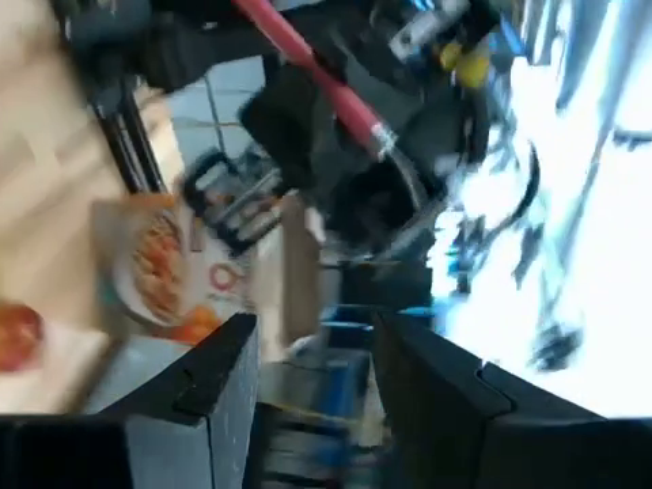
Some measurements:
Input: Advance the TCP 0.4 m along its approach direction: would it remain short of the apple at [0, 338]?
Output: nope
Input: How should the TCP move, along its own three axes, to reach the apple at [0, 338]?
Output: It's 277 mm left, 171 mm down and 261 mm forward in the gripper's frame.
